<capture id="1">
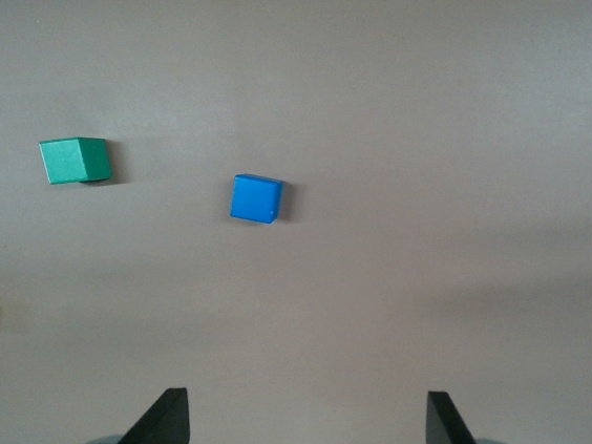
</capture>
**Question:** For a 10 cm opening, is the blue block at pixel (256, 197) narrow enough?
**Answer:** Yes

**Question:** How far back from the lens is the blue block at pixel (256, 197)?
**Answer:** Relative to the camera, the blue block at pixel (256, 197) sits at a depth of 47.0 cm.

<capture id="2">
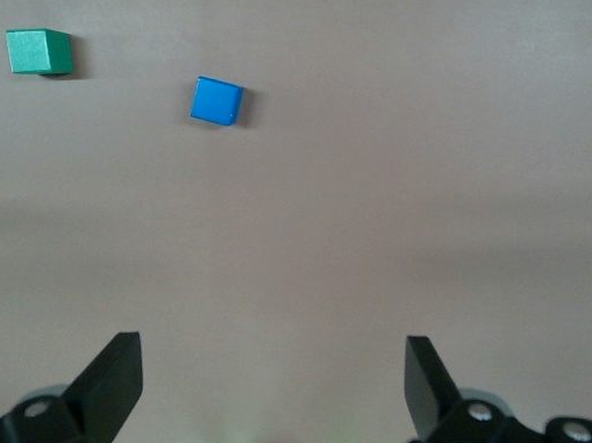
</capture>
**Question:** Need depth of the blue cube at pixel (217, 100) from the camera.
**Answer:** From where the picture was taken, the blue cube at pixel (217, 100) is about 53.5 cm away.

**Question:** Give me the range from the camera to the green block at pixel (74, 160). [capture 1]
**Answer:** The range from the camera to the green block at pixel (74, 160) is 46.6 cm.

